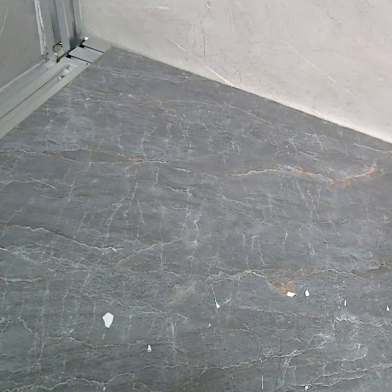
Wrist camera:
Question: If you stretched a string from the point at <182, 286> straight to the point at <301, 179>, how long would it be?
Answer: 6.9 in

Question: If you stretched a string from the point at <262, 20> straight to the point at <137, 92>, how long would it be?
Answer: 6.7 in

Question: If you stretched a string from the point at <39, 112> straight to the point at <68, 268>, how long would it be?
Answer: 7.1 in

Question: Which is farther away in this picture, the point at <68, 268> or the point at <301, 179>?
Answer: The point at <301, 179>

